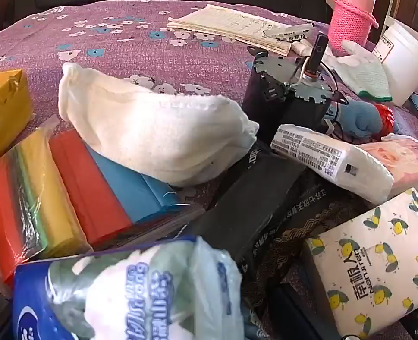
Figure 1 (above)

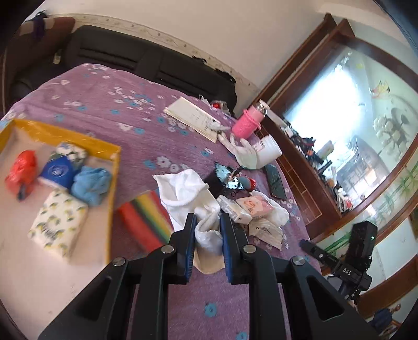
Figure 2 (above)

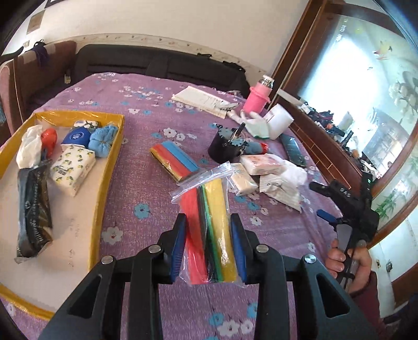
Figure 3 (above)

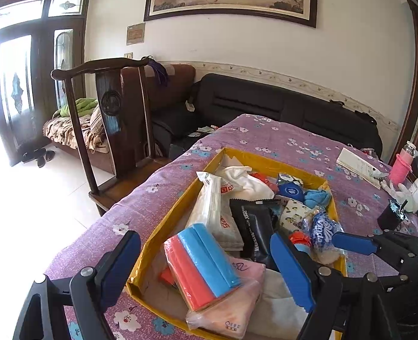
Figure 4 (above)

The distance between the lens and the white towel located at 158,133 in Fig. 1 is 10.4 centimetres.
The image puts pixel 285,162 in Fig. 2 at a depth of 112.3 centimetres.
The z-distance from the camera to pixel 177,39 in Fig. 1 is 32.5 centimetres.
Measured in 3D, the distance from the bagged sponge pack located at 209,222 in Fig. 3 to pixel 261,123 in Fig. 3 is 44.6 centimetres.
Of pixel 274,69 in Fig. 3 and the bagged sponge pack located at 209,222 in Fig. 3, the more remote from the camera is pixel 274,69 in Fig. 3.
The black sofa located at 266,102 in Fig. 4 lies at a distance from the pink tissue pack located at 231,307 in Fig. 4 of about 159.4 centimetres.
